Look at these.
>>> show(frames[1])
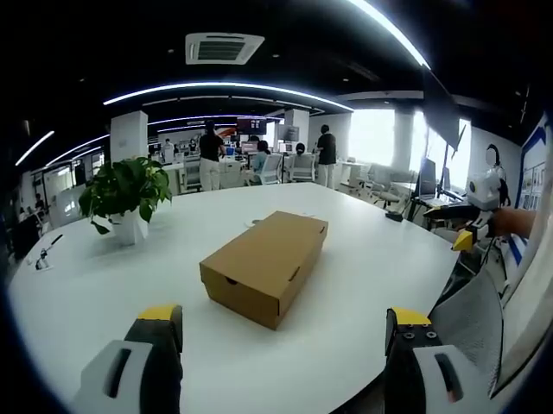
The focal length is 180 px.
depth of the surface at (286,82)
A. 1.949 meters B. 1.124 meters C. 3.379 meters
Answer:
C
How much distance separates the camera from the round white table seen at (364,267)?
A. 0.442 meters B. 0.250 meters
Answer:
A
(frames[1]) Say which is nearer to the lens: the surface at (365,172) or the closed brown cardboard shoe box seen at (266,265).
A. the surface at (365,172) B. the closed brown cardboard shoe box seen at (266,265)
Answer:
B
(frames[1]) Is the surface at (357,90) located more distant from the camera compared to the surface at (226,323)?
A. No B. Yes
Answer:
B
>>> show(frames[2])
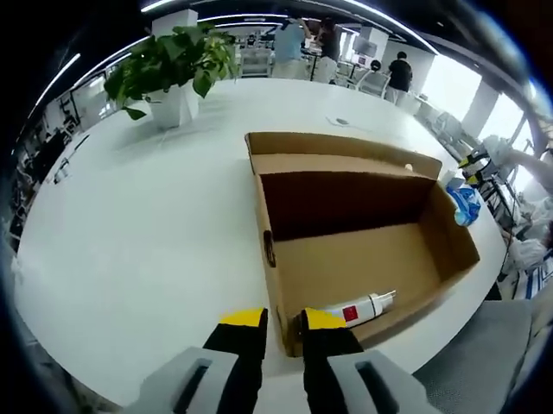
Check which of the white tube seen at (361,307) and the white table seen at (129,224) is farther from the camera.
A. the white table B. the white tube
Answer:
A
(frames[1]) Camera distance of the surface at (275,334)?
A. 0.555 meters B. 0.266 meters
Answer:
B
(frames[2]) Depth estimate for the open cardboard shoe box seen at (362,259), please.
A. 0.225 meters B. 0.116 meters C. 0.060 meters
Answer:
A
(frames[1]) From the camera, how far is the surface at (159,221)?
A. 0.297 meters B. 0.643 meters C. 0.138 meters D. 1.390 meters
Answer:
B
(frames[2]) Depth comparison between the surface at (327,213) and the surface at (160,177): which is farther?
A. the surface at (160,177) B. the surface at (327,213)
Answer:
A
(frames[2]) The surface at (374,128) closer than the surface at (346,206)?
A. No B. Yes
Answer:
A
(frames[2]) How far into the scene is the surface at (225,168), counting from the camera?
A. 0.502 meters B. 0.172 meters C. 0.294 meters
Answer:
C
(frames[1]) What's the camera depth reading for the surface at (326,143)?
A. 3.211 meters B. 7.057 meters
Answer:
A
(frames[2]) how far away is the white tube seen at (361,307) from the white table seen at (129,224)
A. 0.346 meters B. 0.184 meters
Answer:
A
